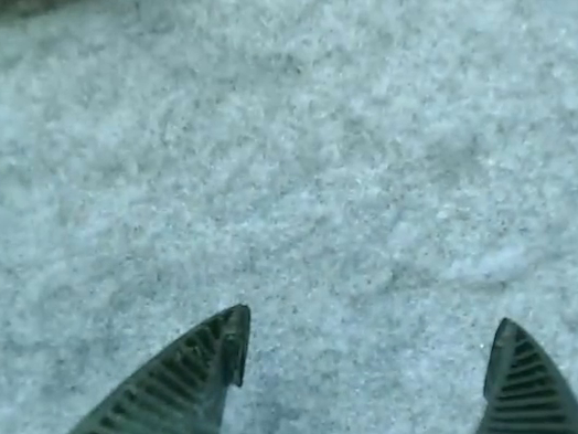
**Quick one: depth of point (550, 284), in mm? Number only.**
138

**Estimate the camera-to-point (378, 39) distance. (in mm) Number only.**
151

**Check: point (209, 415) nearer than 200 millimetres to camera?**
Yes.

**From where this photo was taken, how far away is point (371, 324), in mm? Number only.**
136

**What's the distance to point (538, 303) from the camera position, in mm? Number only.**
137

